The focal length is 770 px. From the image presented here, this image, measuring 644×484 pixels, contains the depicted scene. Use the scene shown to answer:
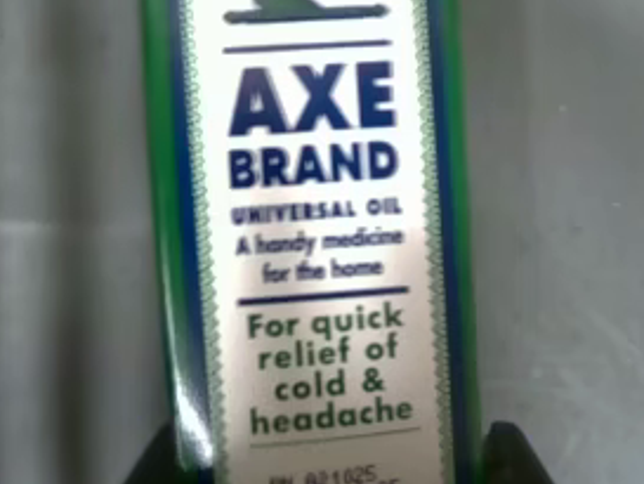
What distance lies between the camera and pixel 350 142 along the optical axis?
0.077 metres

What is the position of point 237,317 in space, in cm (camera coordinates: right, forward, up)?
(-0.8, 7.7, -0.7)

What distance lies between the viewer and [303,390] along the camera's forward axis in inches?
3.06

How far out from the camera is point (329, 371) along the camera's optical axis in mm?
78

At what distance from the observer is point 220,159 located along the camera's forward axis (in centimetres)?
7.6

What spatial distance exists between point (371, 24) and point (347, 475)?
45 millimetres

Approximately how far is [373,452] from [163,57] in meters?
0.045

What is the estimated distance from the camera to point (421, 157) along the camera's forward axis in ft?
0.256

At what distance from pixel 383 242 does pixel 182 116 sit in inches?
0.93

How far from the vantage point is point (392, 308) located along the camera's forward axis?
0.258 ft

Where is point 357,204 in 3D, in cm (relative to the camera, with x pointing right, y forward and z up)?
(0.4, 7.7, 0.4)

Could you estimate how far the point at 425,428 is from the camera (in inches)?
3.11

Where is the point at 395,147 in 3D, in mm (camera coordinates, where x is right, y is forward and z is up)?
(7, 78, 10)

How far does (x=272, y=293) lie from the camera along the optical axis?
0.253 feet

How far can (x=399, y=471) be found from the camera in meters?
0.078
